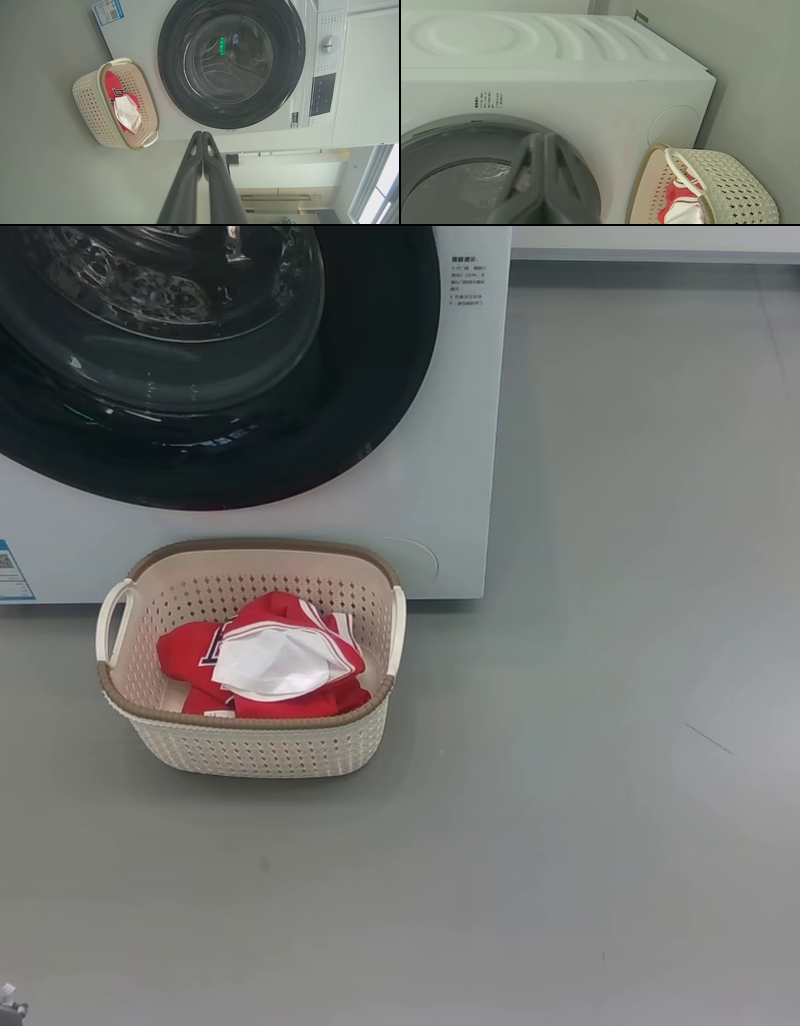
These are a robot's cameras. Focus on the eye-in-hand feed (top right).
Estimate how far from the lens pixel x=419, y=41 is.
62.5cm.
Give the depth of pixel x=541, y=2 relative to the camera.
107.9cm.
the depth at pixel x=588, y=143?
63.8cm.
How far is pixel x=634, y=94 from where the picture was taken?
61.8cm.
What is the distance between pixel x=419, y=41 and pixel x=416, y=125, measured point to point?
17.5cm.
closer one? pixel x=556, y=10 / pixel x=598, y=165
Pixel x=598, y=165.
